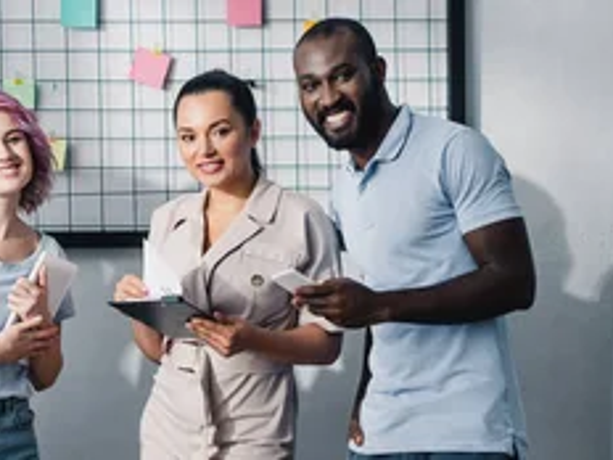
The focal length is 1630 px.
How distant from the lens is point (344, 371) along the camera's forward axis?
326cm

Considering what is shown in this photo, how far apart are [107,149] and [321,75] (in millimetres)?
929

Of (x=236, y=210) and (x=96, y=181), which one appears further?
(x=96, y=181)

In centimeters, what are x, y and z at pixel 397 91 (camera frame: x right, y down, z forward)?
(18, -28, 326)

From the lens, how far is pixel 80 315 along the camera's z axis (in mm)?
3229

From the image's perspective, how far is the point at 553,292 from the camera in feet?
10.8

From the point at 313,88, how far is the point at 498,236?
0.35 metres

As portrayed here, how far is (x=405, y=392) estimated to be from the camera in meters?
2.36

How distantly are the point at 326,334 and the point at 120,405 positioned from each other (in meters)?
0.81

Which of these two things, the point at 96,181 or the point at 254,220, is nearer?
the point at 254,220

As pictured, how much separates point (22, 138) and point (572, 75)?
1.21 meters

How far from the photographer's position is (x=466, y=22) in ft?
10.7

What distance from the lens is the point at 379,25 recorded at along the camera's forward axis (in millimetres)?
3231

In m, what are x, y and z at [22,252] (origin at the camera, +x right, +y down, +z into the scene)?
(-0.46, 0.04, 2.59)

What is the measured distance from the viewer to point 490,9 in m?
3.26

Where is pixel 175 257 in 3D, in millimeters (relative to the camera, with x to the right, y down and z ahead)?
(-207, 44, 2570)

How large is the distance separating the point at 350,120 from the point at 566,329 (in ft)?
3.52

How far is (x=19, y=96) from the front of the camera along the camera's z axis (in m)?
3.18

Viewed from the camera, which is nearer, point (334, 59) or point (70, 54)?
point (334, 59)

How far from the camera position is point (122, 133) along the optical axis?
10.6ft

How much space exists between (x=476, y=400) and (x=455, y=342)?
3.5 inches
